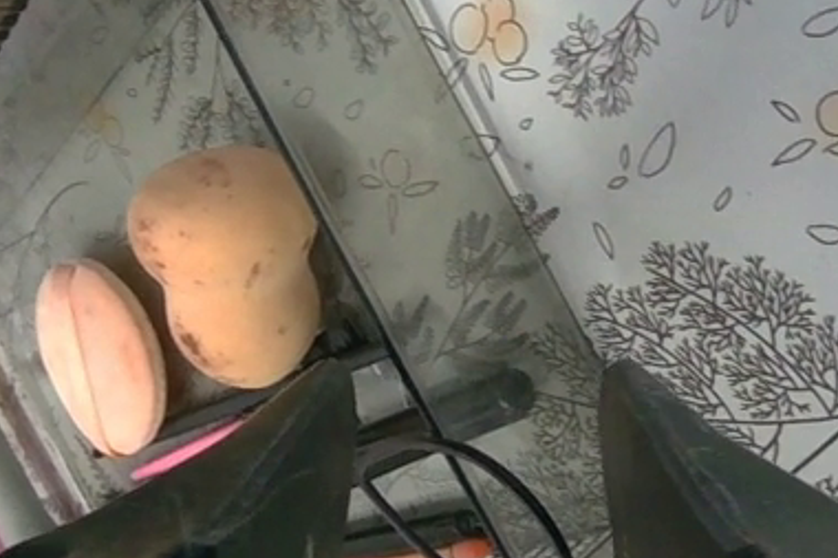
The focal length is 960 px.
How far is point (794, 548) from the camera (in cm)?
7.5
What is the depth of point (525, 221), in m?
0.189
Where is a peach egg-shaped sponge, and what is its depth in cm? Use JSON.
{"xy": [98, 345], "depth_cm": 26.6}
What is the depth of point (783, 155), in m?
0.154
